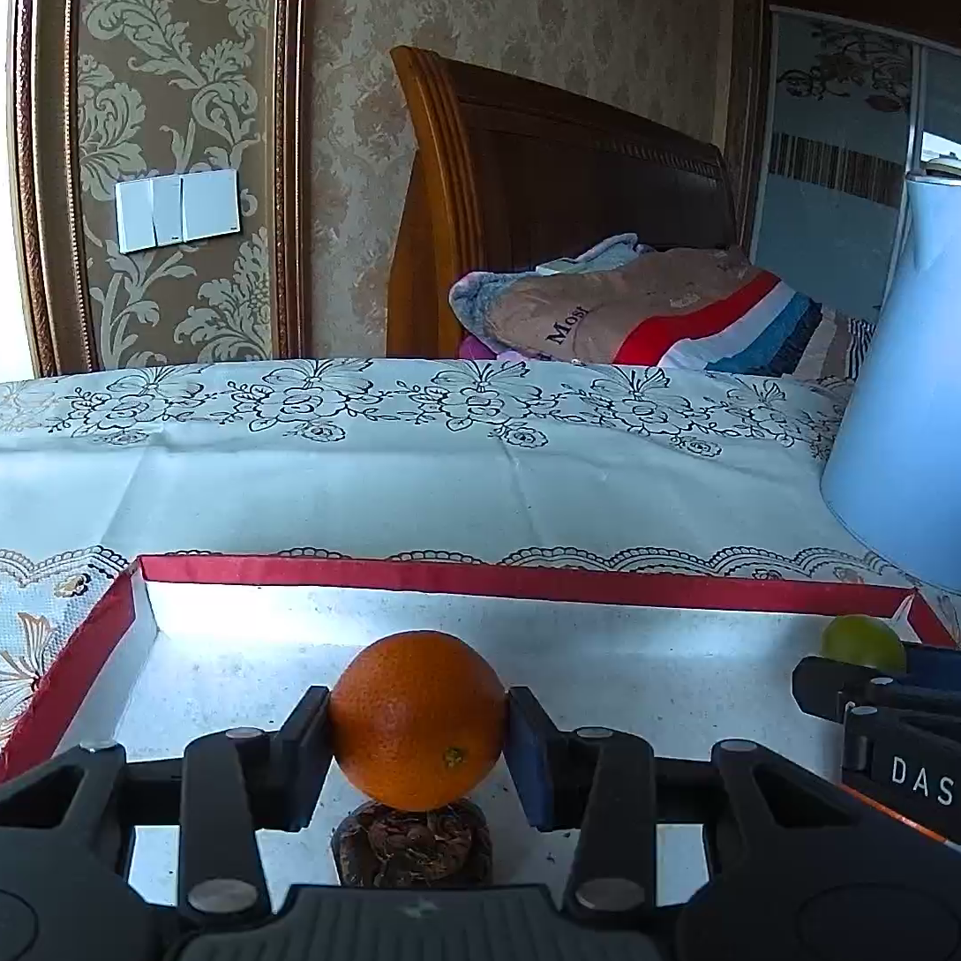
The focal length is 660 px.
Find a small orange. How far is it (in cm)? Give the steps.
Pixel: (417, 702)
Edge pixels: (417, 631), (417, 811)
Span in the image = 811 − 631 = 180 px
Physical span ≈ 3.9 cm
Distance = focal length × physical span / span in the image = 660 × 3.9 / 180 = 14.3 cm
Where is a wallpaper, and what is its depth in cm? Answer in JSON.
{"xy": [172, 37], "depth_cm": 58.4}
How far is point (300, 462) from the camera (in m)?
0.351
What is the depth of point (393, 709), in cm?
13.1
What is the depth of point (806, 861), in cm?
5.9
